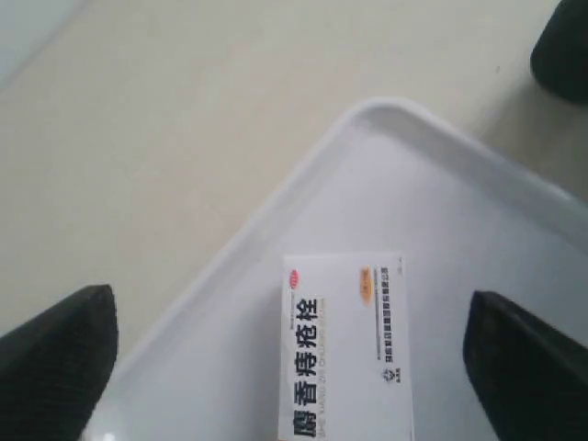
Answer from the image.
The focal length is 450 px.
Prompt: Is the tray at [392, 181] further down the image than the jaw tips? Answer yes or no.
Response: No.

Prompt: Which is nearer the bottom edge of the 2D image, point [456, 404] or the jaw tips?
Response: Point [456, 404].

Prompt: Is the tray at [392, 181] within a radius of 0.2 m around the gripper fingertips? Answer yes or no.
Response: Yes.

